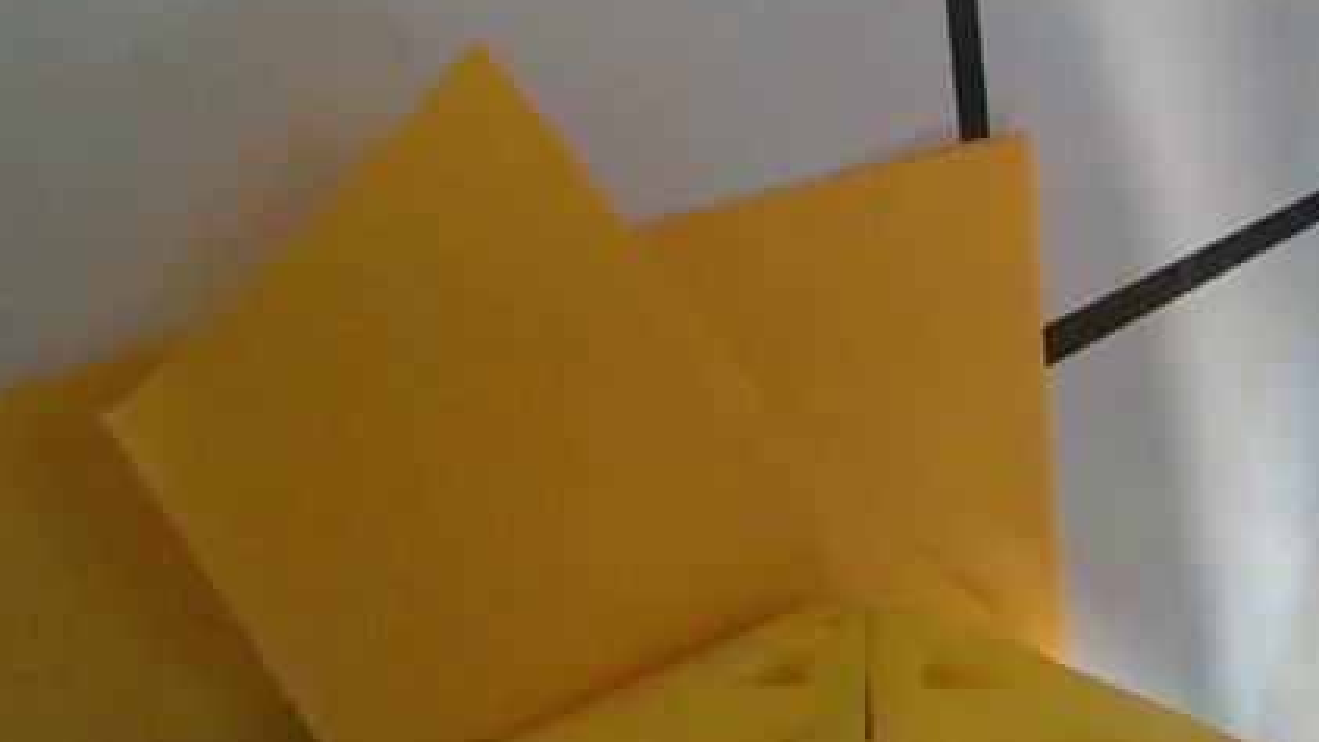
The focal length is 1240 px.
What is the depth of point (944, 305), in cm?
9.9
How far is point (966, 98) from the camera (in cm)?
10.4
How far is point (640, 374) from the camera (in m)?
0.08
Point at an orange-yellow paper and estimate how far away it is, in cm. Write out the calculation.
Pixel: (458, 461)
Endpoints: (307, 720), (719, 349)
Apparent size = √((719 - 307)² + (720 - 349)²) = 554 px
Actual size ≈ 3.1 cm
Distance = focal length × actual size / apparent size = 1240 × 3.1 / 554 = 6.9 cm
